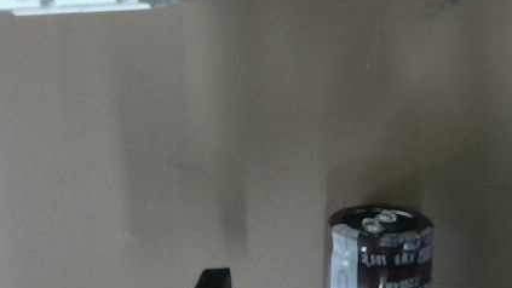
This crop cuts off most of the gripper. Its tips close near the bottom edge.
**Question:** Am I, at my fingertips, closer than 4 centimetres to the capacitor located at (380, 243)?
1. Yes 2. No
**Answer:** 1. Yes

